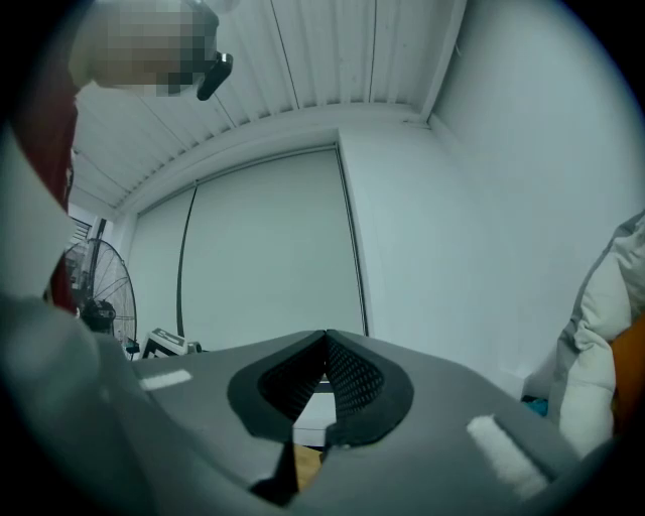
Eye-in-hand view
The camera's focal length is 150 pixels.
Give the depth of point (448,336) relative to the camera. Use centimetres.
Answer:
67.8 cm
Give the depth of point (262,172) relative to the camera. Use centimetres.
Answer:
138.4 cm
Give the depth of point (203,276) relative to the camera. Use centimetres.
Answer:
117.3 cm
